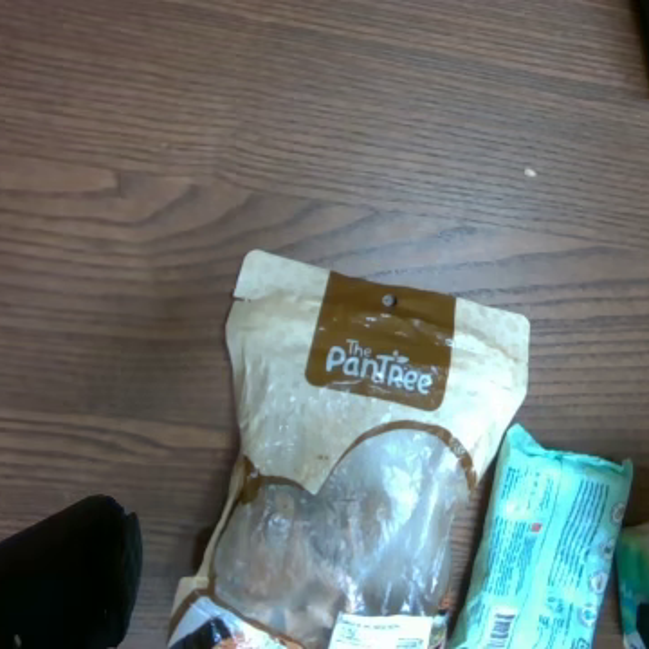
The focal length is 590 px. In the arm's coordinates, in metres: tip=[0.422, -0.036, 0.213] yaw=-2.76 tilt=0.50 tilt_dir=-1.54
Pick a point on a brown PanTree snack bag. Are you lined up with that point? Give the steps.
Brown PanTree snack bag: pixel (383, 368)
Where the gripper would land: (336, 400)
Offset right in the image ≈ 0.023 m
Offset up in the image ≈ 0.014 m
Image right, in the arm's axes = (cos(yaw), sin(yaw)) = (cos(-2.76), sin(-2.76)) = (-0.928, -0.372)
Image up, in the arm's axes = (-sin(yaw), cos(yaw)) = (0.372, -0.928)
Move = offset right × image right + offset up × image up = 0.023 × (-0.928, -0.372) + 0.014 × (0.372, -0.928) = (-0.016, -0.022) m
Goal = tip + move = (0.422, -0.036) + (-0.016, -0.022) = (0.406, -0.058) m
Length of the move = √((-0.016)² + (-0.022)²) = 0.027 m
Lined up (within 0.02 m)? 0.027 ≥ 0.02, so no
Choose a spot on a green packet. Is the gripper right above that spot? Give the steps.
Green packet: pixel (559, 496)
Where the gripper would land: (336, 400)
Offset right in the image ≈ 0.116 m
Offset up in the image ≈ -0.053 m
Image right, in the arm's axes = (cos(yaw), sin(yaw)) = (cos(-2.76), sin(-2.76)) = (-0.928, -0.372)
Image up, in the arm's axes = (-sin(yaw), cos(yaw)) = (0.372, -0.928)
Move = offset right × image right + offset up × image up = 0.116 × (-0.928, -0.372) + (-0.053) × (0.372, -0.928) = (-0.127, 0.006) m
Goal = tip + move = (0.422, -0.036) + (-0.127, 0.006) = (0.295, -0.030) m
Length of the move = √((-0.127)² + 0.006²) = 0.127 m
Lined up (within 0.02 m)? 0.127 ≥ 0.02, so no
